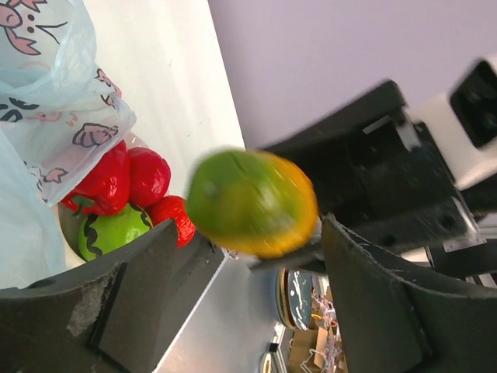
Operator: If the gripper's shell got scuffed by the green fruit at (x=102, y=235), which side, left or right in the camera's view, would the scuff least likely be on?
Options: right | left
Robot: right
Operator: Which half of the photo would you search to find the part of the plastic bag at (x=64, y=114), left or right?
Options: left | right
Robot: left
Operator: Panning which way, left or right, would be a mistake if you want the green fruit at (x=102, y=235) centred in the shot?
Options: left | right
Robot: right
